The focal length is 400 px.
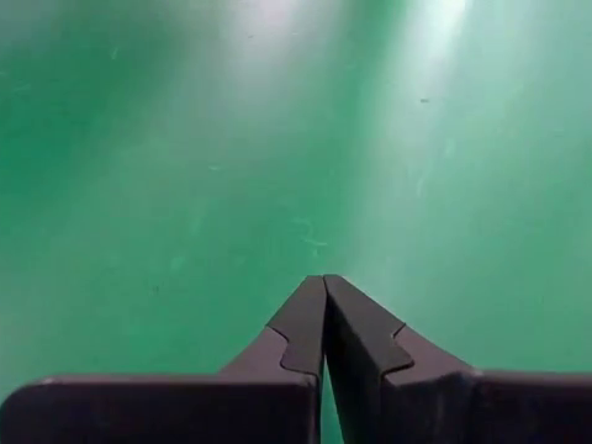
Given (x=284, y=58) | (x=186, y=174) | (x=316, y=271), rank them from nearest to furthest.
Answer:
(x=316, y=271) → (x=186, y=174) → (x=284, y=58)

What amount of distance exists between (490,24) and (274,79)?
0.500ft

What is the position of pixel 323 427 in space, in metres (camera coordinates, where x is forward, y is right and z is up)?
(0.109, 0.008, -0.056)

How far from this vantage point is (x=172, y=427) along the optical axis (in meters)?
0.04

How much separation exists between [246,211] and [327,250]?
0.04 m

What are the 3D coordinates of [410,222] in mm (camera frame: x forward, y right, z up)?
(153, 44, 0)

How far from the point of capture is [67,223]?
0.15 meters

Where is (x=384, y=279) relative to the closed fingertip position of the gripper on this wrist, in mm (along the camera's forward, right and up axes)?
(29, 22, 1)

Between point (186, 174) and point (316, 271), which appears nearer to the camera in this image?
point (316, 271)

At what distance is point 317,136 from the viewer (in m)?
0.18

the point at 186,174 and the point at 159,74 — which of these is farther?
the point at 159,74

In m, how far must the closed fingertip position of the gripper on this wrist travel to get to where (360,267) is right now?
0.03

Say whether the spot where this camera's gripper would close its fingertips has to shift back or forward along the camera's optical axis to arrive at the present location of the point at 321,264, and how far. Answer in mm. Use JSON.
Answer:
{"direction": "forward", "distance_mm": 31}

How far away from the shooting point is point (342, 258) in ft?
0.47

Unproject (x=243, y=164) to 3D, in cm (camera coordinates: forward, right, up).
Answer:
(16.9, -2.2, 2.4)

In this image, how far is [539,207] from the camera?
16.1 centimetres

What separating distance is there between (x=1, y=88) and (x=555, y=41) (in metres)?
0.31

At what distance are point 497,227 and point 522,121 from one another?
0.07m

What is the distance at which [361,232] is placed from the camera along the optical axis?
150mm

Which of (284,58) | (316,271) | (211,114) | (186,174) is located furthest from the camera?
(284,58)

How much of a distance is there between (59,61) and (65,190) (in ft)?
0.32

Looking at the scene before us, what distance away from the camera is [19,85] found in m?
0.20

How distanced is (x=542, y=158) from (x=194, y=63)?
0.582ft

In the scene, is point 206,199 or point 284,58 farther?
point 284,58

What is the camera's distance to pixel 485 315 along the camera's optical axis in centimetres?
13.2

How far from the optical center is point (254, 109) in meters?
0.19

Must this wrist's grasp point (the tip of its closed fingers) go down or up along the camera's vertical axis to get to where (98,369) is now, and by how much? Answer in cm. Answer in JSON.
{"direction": "down", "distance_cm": 2.3}
